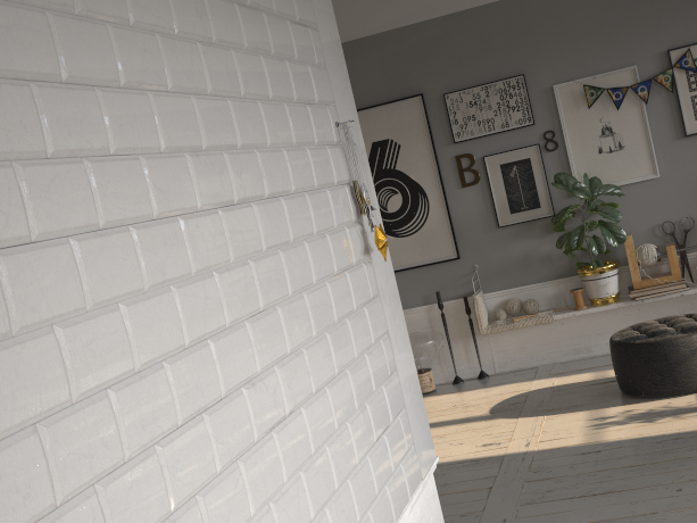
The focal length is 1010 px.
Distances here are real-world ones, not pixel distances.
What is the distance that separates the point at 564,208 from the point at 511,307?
0.86 m

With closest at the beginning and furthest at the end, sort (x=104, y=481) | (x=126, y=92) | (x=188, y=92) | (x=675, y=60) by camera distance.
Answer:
(x=104, y=481) < (x=126, y=92) < (x=188, y=92) < (x=675, y=60)

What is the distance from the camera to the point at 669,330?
575cm

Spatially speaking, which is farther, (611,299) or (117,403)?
(611,299)

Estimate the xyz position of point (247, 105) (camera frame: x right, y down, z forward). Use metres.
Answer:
(-0.24, -0.37, 2.37)

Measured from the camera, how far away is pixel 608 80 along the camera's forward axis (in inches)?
272

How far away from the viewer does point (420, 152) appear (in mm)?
7329

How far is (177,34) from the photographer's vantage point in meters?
2.09

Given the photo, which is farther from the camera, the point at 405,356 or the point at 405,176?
the point at 405,176

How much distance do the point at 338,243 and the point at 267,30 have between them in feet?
2.01

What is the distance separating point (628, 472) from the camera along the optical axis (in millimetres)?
4554

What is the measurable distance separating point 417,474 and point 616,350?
3030mm

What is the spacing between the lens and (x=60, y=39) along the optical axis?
5.36ft

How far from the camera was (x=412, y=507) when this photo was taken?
3.02 m

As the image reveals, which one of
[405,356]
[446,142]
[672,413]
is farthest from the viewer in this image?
[446,142]

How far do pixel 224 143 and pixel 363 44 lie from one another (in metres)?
5.36

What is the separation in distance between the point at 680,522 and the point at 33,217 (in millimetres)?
3140

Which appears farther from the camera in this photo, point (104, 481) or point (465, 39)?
point (465, 39)

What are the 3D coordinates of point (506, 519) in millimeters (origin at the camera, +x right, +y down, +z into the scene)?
(687, 1118, 4345)

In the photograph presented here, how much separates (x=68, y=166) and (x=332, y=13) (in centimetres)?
185

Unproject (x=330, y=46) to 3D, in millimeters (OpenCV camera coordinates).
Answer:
(-56, -676, 3160)

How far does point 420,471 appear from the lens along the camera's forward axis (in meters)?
3.14

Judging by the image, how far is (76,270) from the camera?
60.7 inches
